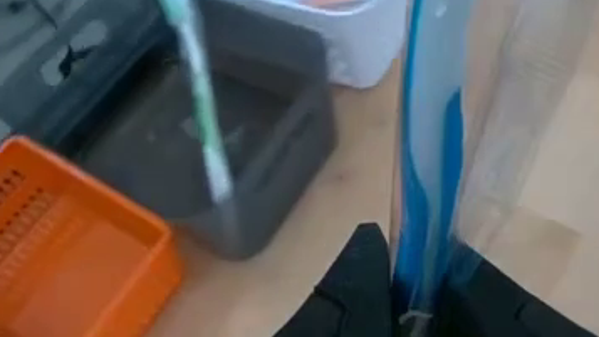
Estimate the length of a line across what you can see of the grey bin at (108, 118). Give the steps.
Physical size ≈ 20.9 cm
Opposite edges: (65, 22), (316, 174)
Size in pixels = sqrt((316 - 65)^2 + (174 - 22)^2) = 293 px
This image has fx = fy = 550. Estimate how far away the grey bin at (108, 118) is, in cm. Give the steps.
Depth = focal length * physical size / size in pixels = 550 * 20.9 / 293 = 39.2 cm
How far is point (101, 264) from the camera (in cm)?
35.8
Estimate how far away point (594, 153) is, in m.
0.342
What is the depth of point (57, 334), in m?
0.337
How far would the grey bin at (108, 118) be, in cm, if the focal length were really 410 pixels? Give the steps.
Depth = focal length * physical size / size in pixels = 410 * 20.9 / 293 = 29.2 cm
